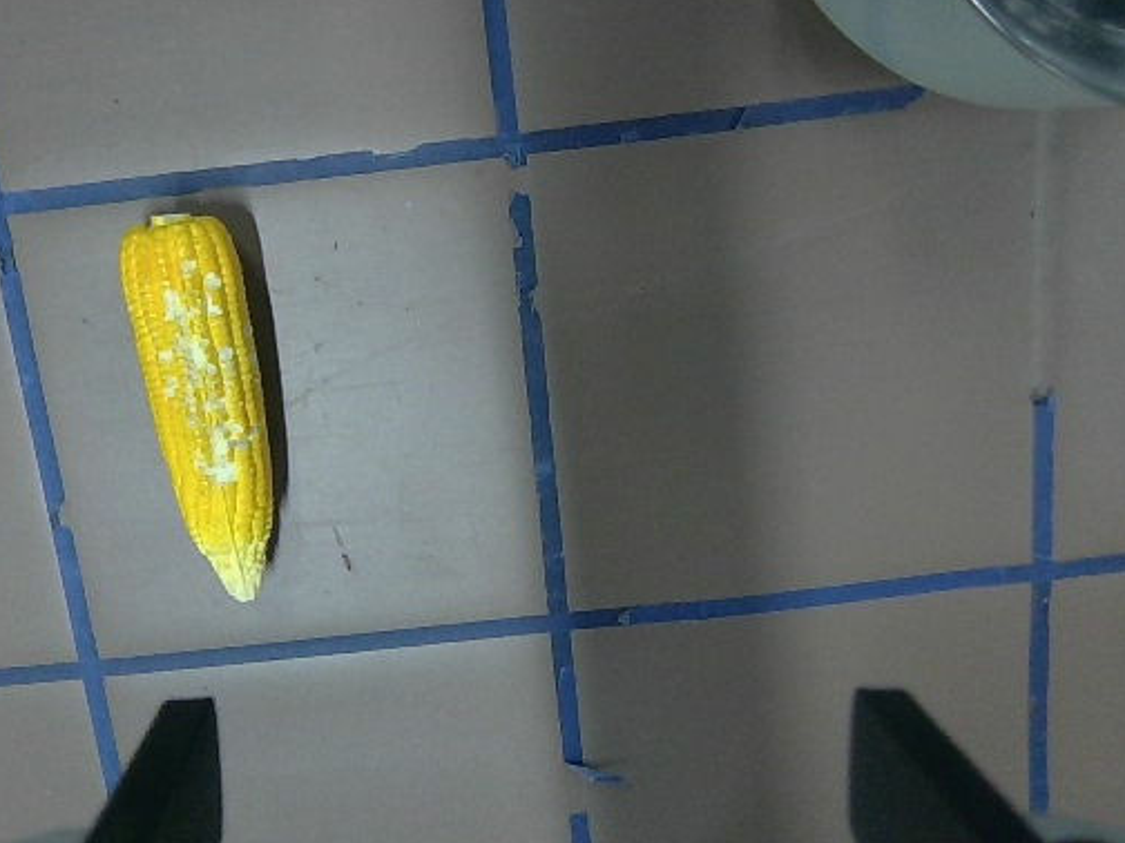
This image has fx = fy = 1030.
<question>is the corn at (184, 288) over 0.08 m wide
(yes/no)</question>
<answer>No.</answer>
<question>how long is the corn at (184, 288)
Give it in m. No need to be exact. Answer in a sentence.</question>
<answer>At full length, the corn at (184, 288) measures close to 0.18 m.</answer>
